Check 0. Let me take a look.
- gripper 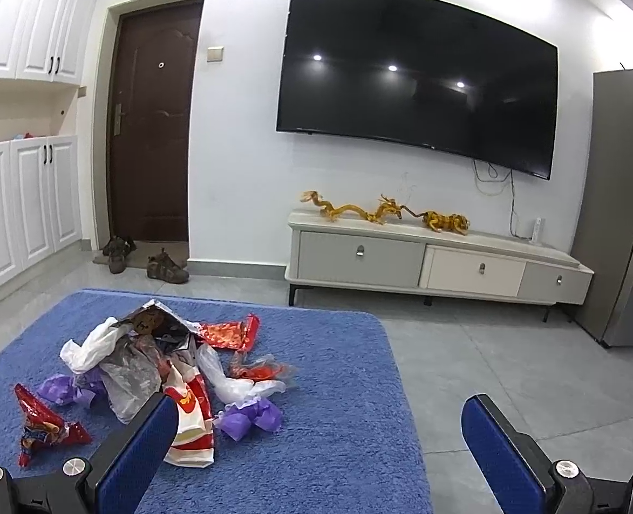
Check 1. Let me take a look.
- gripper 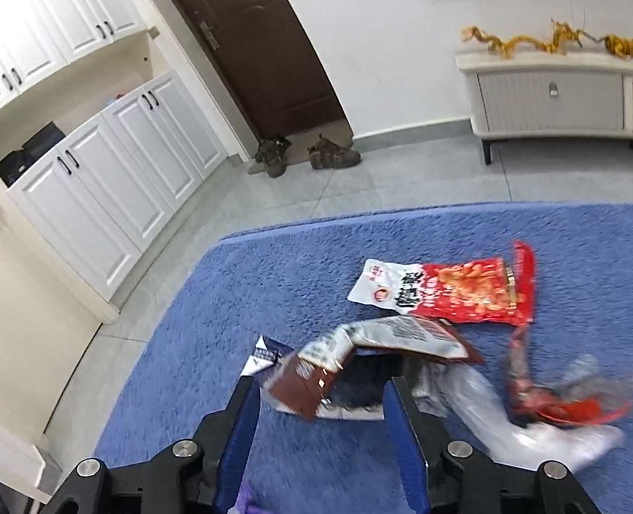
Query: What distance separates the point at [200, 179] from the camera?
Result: Looks like 2.21 metres.
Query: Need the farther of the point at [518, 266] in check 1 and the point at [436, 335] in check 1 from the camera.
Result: The point at [518, 266] in check 1 is farther.
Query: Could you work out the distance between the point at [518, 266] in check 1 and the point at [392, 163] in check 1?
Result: Looks like 1.34 metres.
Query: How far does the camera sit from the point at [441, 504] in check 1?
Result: It's about 0.06 metres away.
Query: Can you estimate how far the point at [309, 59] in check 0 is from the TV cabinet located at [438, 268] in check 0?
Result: Straight line: 1.21 metres.
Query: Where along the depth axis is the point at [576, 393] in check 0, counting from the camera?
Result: Maybe 1.01 metres.
